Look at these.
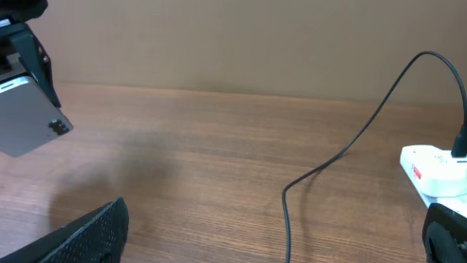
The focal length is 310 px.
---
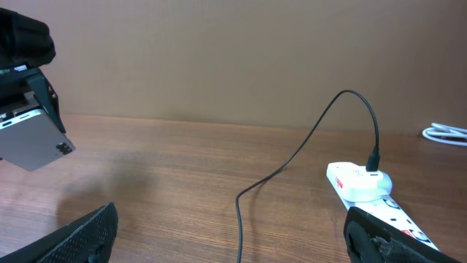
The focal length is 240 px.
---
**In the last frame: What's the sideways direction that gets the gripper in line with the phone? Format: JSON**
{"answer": "left"}

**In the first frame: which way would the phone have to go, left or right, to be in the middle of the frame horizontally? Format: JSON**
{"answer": "right"}

